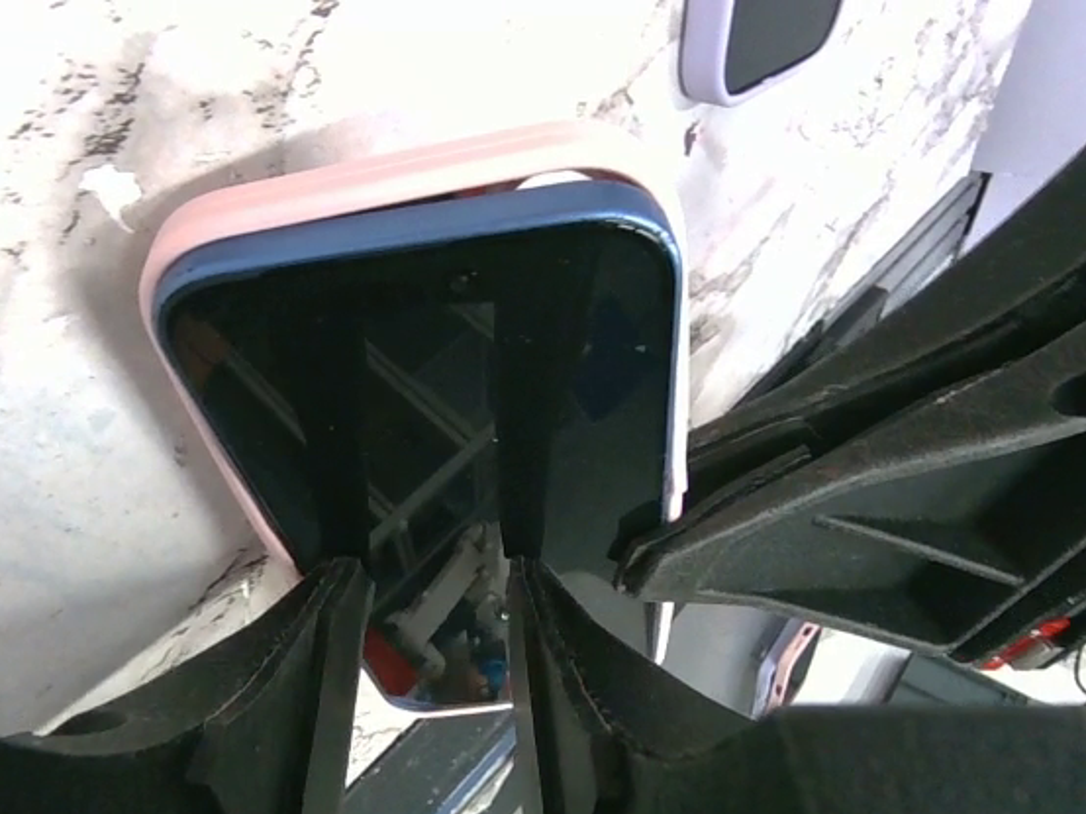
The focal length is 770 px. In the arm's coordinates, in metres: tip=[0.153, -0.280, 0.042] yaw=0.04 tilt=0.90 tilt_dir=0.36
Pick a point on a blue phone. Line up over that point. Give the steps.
Blue phone: pixel (424, 356)
Where the gripper would land: (434, 577)
Error right in the picture ~ -0.009 m
Error up in the picture ~ 0.053 m
Picture right, in the arm's axes = (cos(yaw), sin(yaw)) = (cos(0.04), sin(0.04)) = (0.999, 0.040)
Picture up, in the arm's axes = (-sin(yaw), cos(yaw)) = (-0.040, 0.999)
Move = error right * picture right + error up * picture up = -0.009 * (0.999, 0.040) + 0.053 * (-0.040, 0.999) = (-0.011, 0.053) m
New position = tip + move = (0.153, -0.280) + (-0.011, 0.053) = (0.142, -0.227) m
Distance to move = sqrt((-0.011)**2 + 0.053**2) = 0.054 m
Lined up to begin with (within 0.02 m)? 0.054 >= 0.02, so no
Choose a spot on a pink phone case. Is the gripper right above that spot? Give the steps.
Pink phone case: pixel (326, 187)
Where the gripper would land: (434, 577)
Error right in the picture ~ -0.015 m
Error up in the picture ~ 0.076 m
Picture right, in the arm's axes = (cos(yaw), sin(yaw)) = (cos(0.04), sin(0.04)) = (0.999, 0.040)
Picture up, in the arm's axes = (-sin(yaw), cos(yaw)) = (-0.040, 0.999)
Move = error right * picture right + error up * picture up = -0.015 * (0.999, 0.040) + 0.076 * (-0.040, 0.999) = (-0.018, 0.075) m
New position = tip + move = (0.153, -0.280) + (-0.018, 0.075) = (0.135, -0.205) m
Distance to move = sqrt((-0.018)**2 + 0.075**2) = 0.077 m
Lined up (within 0.02 m)? 0.077 >= 0.02, so no
